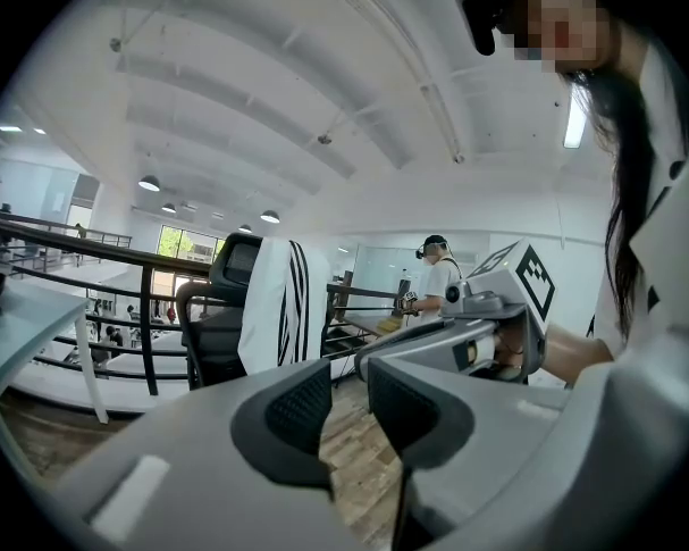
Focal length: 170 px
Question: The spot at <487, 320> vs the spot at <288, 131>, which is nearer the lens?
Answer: The spot at <487, 320>

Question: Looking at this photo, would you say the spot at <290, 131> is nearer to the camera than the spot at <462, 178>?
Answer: No

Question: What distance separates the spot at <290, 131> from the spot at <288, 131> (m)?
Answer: 0.02 m

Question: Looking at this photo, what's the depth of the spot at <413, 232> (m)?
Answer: 2.85 m

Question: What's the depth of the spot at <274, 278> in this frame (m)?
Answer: 0.40 m

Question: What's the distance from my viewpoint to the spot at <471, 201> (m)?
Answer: 2.11 m

